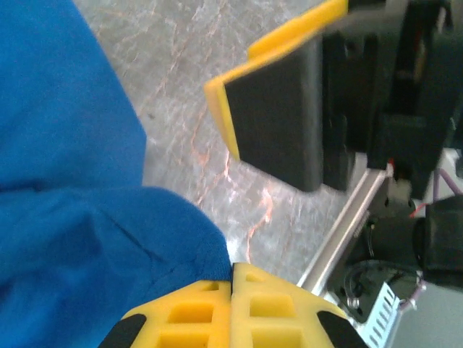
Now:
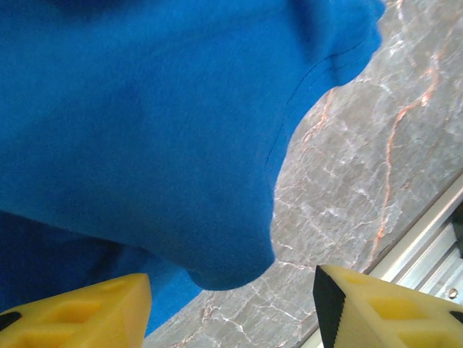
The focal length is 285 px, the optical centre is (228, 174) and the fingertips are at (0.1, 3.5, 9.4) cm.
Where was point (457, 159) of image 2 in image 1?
[311, 246]
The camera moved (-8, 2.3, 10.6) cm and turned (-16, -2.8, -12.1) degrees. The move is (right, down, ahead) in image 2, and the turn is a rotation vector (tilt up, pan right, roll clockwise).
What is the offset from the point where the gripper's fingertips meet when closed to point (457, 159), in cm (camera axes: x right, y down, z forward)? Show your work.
Match in image 1: (311, 246)
Lens distortion: small
With the camera's turn undone = (311, 246) rotated by (16, 2.8, 12.1) degrees = (314, 183)
Shift in x = 314 − 457 = -143 px
Pixels from centre = 314 − 228 = 86 px
Depth = (focal length × move right − pixels from centre × move ahead) / shift = (285 × (-8) − 86 × 10.6) / (-143) = (-2280 − 911.6) / (-143) = -3191.6 / (-143) = 22.3 cm
Right of the camera ≈ 18.2 cm
Down from the camera ≈ -1.2 cm
Offset = (right, down, depth) − fingertips = (18.2, -1.2, 22.3) − (0.1, 3.5, 9.4) = (18.1, -4.7, 12.9) cm
If I closed now, would that point be between the fingertips? no
